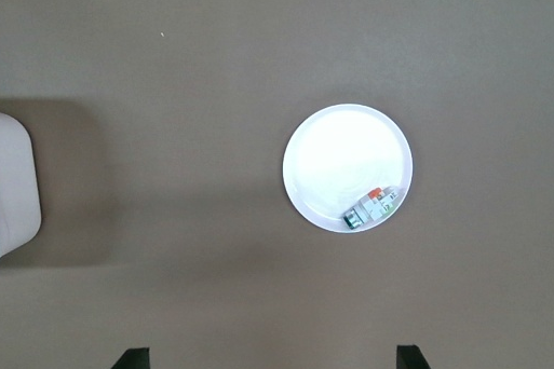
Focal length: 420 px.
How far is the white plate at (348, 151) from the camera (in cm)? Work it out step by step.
Actual span ≈ 18.4 cm
Edge pixels: (302, 214), (393, 122)
Span in the image = √((393 − 302)² + (214 − 122)²) = 129 px
Distance from the camera = focal length × actual span / span in the image = 420 × 18.4 / 129 = 59.9 cm
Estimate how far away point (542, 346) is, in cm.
65.9
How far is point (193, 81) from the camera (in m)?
0.594
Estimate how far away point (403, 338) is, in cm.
66.1
